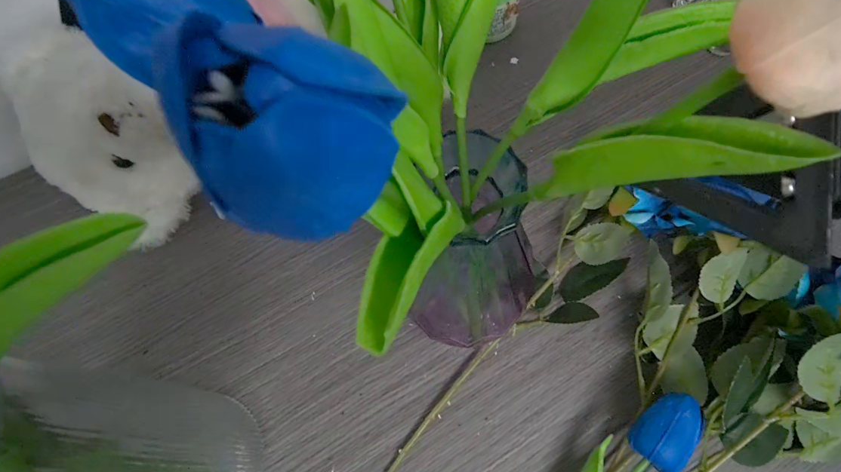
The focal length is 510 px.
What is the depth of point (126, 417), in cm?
24.0
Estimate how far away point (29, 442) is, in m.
0.187
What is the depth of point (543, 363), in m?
0.355
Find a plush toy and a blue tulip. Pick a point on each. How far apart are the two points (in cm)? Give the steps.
Plush toy: at (90, 118), depth ≈ 31.3 cm
Blue tulip: at (664, 438), depth ≈ 28.7 cm
Gap across the image ≈ 38.7 cm
Depth gap = 31.3 - 28.7 = 2.6 cm
Straight-line distance = √(gap across the image² + depth gap²) = √(38.7² + 2.6²) = 38.8 cm
